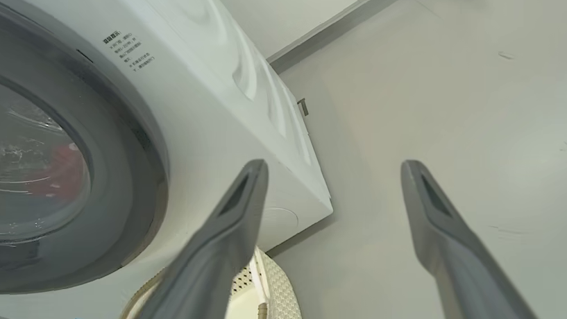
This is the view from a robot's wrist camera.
Q: Where along the depth axis is point (22,166), counting from the camera, in centimeters?
A: 51.3cm
Q: How far off is point (337,189) from whoever took this picture, in centimeters?
A: 65.1cm
Q: Not the pixel distance, the real one: how far is point (66,39) from point (437,17), in centimeters?
A: 78.5cm
